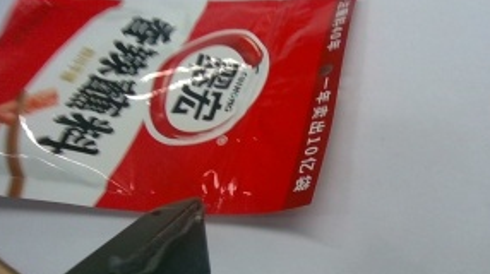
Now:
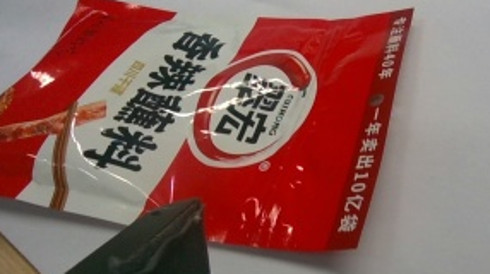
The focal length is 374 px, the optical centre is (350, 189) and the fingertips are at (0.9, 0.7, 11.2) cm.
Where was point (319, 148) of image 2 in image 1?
[273, 119]
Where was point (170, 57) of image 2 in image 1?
[120, 42]
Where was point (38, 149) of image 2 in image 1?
out of view
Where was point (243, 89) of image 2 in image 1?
[197, 70]
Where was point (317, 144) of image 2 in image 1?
[271, 116]
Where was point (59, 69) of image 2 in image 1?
[3, 60]
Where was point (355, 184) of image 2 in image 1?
[308, 148]
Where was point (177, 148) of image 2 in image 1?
[134, 130]
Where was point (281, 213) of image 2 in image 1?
[240, 181]
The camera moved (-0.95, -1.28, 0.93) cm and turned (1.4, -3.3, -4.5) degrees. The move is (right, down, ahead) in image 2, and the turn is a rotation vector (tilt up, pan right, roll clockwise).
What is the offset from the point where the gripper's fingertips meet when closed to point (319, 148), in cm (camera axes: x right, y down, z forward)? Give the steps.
Match in image 1: (273, 119)
Lens distortion: small
Corrected for the turn = (273, 119) rotated by (-1.4, 3.3, 4.5) degrees = (301, 124)
Parallax in y = 124 - 148 = -24 px
Pixels from centre = 124 - 189 = -65 px
Depth = (focal length * move down - pixels from centre * move ahead) / parallax = (374 * (-1.28) - (-65) * 0.93) / (-24) = (-478.72 - (-60.45)) / (-24) = -418.27 / (-24) = 17.4 cm
Right of the camera = (x - centre x) * depth / focal length = (319 - 350) * 17.4 / 374 = -1.4 cm
Down from the camera = (y - centre y) * depth / focal length = (148 - 189) * 17.4 / 374 = -1.9 cm
From the fingertips = (right, down, depth) - fingertips = (-1.4, -1.9, 17.4) - (0.9, 0.7, 11.2) = (-2.3, -2.6, 6.2) cm
Between the fingers? no
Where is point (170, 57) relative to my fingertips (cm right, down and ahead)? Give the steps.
Match in image 1: (120, 42)
Lens distortion: small
Corrected for the turn = (120, 42) rotated by (-1.4, 3.3, 4.5) degrees = (162, 41)
Parallax in y = 41 - 57 = -16 px
Pixels from centre = 41 - 189 = -148 px
Depth = (focal length * move down - pixels from centre * move ahead) / parallax = (374 * (-1.28) - (-148) * 0.93) / (-16) = (-478.72 - (-137.64)) / (-16) = -341.08 / (-16) = 21.3 cm
Right of the camera ≈ -10.4 cm
Down from the camera ≈ -7.6 cm
From the fingertips = (right, down, depth) - fingertips = (-10.4, -7.6, 21.3) - (0.9, 0.7, 11.2) = (-11.3, -8.3, 10.1) cm
Between the fingers? no
